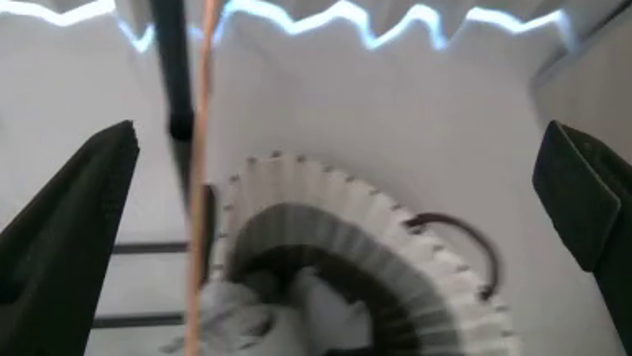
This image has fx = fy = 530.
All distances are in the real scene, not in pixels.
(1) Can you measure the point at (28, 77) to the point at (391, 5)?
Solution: Around 859 millimeters.
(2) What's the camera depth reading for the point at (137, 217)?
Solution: That's 1112 millimeters.
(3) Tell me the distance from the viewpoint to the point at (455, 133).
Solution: It's 1316 millimeters away.
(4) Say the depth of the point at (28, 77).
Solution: It's 1171 millimeters away.
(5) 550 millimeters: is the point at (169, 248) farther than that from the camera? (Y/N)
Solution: Y.
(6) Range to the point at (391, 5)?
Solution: Approximately 1265 millimeters.
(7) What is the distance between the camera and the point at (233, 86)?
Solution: 1251 millimeters or so.
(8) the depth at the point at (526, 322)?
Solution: Estimated at 1187 millimeters.
